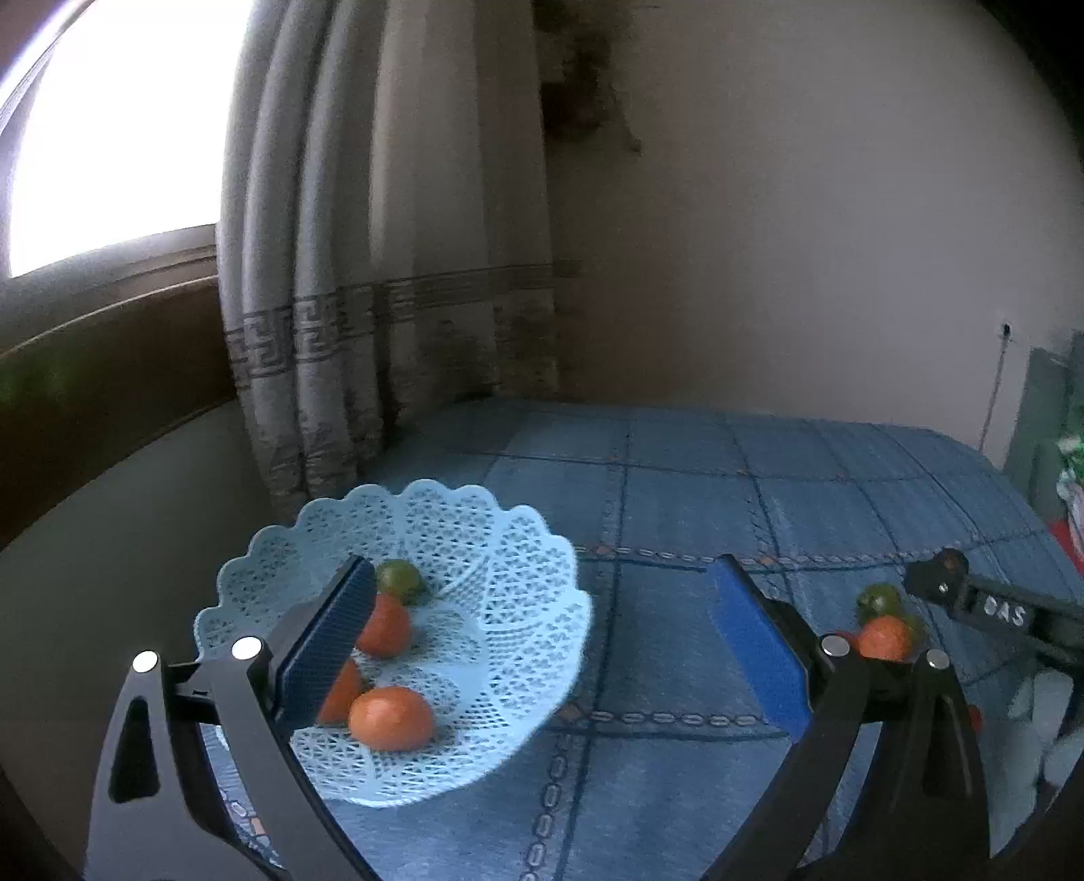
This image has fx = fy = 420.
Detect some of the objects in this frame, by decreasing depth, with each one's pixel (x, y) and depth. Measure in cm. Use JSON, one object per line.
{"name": "grey curtain", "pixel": [384, 255], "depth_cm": 39.9}
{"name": "green fruit", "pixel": [400, 579], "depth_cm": 24.1}
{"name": "orange fruit", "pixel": [387, 633], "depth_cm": 19.6}
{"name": "orange fruit", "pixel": [349, 684], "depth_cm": 16.9}
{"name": "orange fruit", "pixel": [392, 718], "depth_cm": 14.6}

